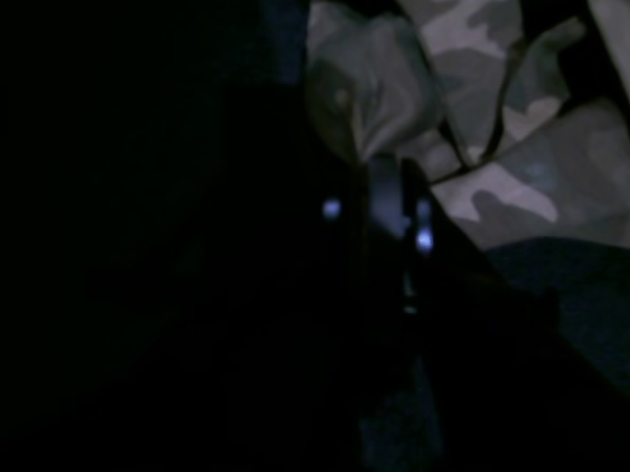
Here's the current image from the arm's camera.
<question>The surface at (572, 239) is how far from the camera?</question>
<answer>5.0 in</answer>
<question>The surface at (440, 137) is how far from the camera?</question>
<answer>5.1 in</answer>
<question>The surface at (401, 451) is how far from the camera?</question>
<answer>5.8 in</answer>
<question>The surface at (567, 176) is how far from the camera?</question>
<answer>4.9 in</answer>
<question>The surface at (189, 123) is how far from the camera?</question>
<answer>7.0 in</answer>
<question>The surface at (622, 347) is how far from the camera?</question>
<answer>4.9 in</answer>
